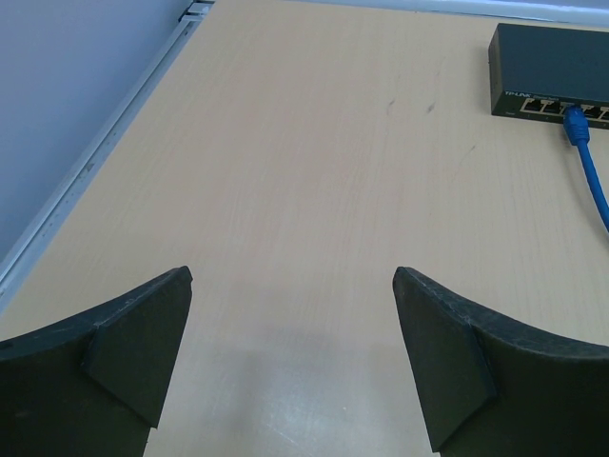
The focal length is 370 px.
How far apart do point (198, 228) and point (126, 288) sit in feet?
0.194

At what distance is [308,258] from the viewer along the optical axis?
0.791 ft

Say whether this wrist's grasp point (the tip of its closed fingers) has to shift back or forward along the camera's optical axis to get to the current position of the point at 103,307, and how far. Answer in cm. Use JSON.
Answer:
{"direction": "back", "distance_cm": 4.9}

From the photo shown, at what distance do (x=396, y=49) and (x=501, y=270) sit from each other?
0.801 feet

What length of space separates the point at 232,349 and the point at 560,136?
292 mm

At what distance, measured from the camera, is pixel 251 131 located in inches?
12.08

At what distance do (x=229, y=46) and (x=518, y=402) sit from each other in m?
0.397

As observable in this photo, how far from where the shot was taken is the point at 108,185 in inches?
11.10

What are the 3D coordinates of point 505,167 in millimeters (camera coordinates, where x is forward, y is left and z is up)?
(276, -148, 50)

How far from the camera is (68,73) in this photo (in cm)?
32.2

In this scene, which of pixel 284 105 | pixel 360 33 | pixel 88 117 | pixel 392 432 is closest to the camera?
pixel 392 432

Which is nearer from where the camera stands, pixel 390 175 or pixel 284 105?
pixel 390 175

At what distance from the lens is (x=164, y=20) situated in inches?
17.00

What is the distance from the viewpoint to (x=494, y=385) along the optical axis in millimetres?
74

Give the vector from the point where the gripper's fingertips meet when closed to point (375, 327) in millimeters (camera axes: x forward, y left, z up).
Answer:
(66, -45, -38)

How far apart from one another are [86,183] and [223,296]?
0.561ft

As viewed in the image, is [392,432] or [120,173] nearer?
[392,432]

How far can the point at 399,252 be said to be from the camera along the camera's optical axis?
9.50 inches

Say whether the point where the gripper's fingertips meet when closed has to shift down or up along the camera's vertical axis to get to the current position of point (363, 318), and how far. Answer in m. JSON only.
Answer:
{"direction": "down", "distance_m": 0.033}

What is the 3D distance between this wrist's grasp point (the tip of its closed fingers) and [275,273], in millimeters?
89

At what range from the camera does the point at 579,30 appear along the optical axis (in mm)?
322

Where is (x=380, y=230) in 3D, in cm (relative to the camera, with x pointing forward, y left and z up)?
(25.0, -4.9, 0.2)

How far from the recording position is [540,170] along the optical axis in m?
0.273

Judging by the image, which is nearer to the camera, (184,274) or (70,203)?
(184,274)

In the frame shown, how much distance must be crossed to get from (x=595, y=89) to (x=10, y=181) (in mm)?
458

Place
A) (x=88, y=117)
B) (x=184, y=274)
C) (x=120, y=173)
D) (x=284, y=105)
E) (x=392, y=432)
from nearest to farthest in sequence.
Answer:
(x=184, y=274) → (x=392, y=432) → (x=120, y=173) → (x=284, y=105) → (x=88, y=117)

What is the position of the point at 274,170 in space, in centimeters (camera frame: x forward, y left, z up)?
(28.3, 2.5, 4.8)
